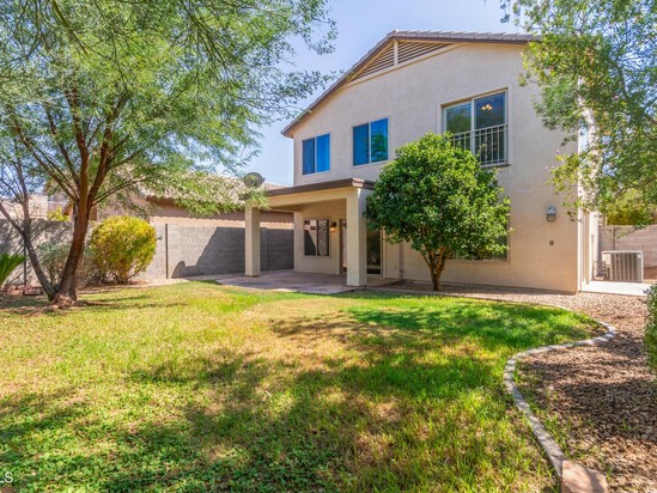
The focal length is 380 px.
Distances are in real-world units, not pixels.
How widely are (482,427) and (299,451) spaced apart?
5.16ft

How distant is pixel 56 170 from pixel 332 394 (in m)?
8.66

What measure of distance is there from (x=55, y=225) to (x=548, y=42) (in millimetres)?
13771

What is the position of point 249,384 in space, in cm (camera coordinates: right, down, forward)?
(-89, 154, 421)

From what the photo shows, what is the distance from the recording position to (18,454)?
9.21ft

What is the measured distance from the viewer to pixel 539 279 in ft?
38.2

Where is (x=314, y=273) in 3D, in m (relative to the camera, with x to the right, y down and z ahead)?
(-0.70, 1.25, 17.66)

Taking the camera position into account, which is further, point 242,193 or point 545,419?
point 242,193

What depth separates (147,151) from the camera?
8166 mm

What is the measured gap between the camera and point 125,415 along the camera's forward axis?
3.45 meters

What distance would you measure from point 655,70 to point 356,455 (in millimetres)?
7056

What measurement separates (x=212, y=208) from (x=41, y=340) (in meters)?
5.25

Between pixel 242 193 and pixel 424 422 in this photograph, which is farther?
pixel 242 193

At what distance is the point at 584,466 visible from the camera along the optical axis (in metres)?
2.79

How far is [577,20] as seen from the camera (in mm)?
6696

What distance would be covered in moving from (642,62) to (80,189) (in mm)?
10994

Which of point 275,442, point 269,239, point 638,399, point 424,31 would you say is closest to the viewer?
point 275,442

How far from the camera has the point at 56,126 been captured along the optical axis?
7490 millimetres

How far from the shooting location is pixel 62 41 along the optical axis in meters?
5.16

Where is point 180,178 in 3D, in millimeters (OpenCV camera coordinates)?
(-3522, -1599, 8830)

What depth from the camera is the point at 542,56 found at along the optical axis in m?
7.62

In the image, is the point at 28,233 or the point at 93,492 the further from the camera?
the point at 28,233

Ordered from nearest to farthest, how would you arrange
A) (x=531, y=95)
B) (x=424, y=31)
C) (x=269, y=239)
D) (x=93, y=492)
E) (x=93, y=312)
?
(x=93, y=492)
(x=93, y=312)
(x=531, y=95)
(x=424, y=31)
(x=269, y=239)
